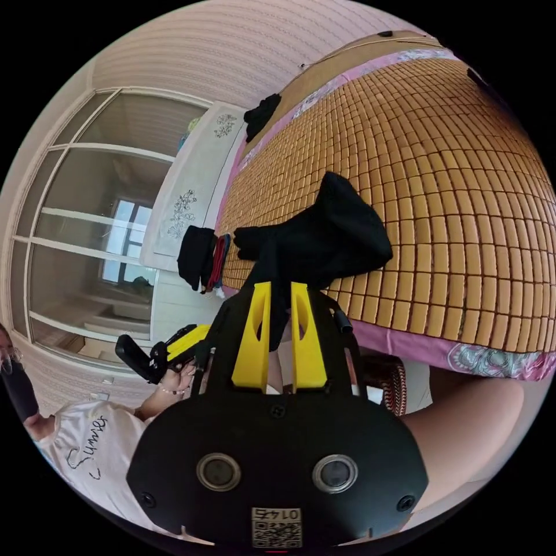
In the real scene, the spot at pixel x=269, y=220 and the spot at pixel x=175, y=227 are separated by 102.9 centimetres, point to point.
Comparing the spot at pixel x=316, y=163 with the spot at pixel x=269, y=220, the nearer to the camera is the spot at pixel x=316, y=163.
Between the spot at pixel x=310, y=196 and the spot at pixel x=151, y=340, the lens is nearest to the spot at pixel x=310, y=196.
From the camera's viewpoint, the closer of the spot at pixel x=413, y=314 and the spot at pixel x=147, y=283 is the spot at pixel x=413, y=314.
